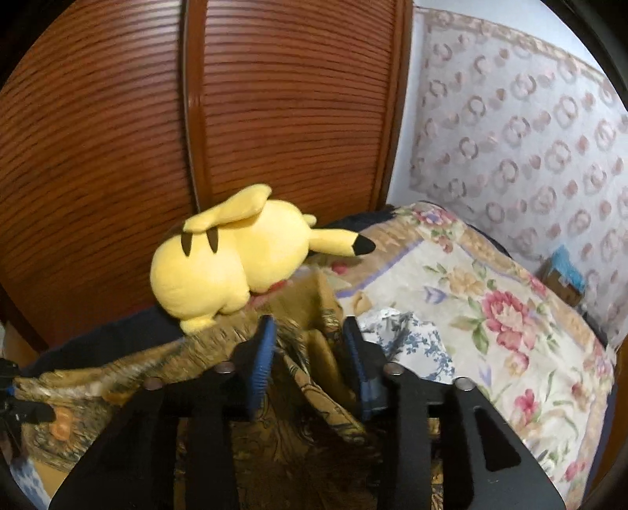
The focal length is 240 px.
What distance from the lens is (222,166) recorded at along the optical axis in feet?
1.709

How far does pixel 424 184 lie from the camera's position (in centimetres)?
166.2

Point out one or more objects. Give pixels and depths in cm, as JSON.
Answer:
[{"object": "floral bedspread", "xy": [510, 314], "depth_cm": 57.7}, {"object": "yellow plush", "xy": [236, 255], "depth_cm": 48.1}]

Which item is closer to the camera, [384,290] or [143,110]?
[143,110]

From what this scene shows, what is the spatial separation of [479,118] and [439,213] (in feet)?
2.994

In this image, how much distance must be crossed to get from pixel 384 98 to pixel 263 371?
920mm

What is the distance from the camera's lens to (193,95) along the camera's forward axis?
37.6 centimetres

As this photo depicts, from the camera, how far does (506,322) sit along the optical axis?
555 mm

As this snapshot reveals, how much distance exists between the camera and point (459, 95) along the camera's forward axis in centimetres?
110.4

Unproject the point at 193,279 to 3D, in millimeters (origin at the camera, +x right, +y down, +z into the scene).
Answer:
(-221, 39, 431)

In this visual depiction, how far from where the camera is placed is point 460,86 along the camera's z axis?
41.59 inches

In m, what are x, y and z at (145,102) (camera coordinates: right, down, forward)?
(-0.351, -0.342, 0.351)

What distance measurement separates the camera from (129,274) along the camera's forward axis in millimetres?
537

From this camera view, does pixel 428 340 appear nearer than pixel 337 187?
Yes

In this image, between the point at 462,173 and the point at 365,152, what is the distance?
3.524ft

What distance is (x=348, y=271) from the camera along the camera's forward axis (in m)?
0.605

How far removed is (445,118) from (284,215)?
5.100 feet
